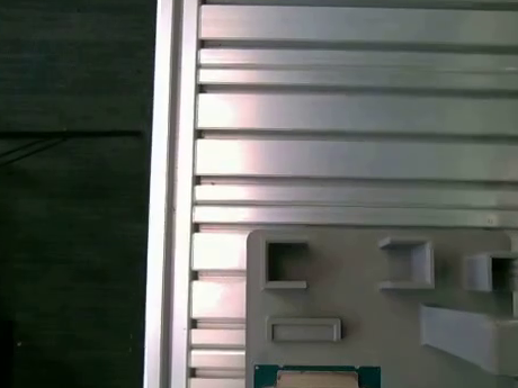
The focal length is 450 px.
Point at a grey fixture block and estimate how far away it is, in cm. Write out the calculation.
Location: (506, 346)
Edge pixels: (478, 367), (486, 314)
Size in pixels = √((486 - 478)² + (367 - 314)²) = 54 px
True size ≈ 2.9 cm
Distance from the camera = focal length × true size / size in pixels = 450 × 2.9 / 54 = 24.2 cm
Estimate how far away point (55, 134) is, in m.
1.108
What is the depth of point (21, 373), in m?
1.176
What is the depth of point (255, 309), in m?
0.360
